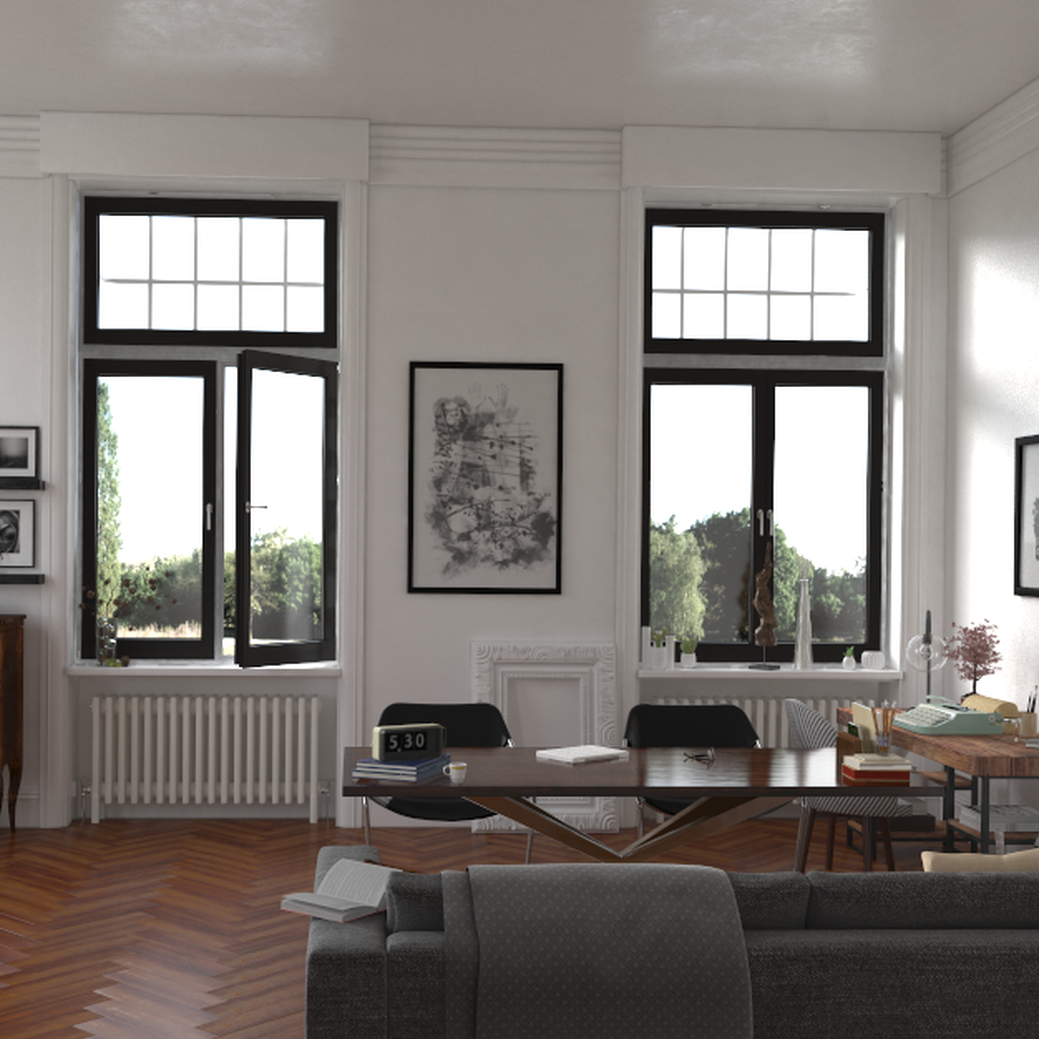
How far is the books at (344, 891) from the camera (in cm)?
400.1
